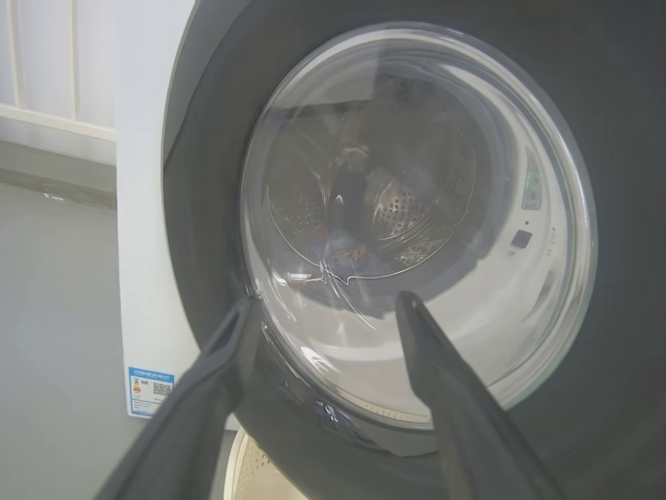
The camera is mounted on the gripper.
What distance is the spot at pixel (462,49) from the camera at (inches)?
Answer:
That's 13.0 in.
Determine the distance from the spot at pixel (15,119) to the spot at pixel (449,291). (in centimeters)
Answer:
Straight line: 147.3 cm.
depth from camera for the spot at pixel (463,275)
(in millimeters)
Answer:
The camera is 466 mm from the spot at pixel (463,275).
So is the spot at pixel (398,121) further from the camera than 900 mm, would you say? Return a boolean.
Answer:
false
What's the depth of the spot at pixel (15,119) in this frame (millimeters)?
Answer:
The camera is 1127 mm from the spot at pixel (15,119).
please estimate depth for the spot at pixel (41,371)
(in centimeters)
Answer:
The spot at pixel (41,371) sits about 60.2 cm away.
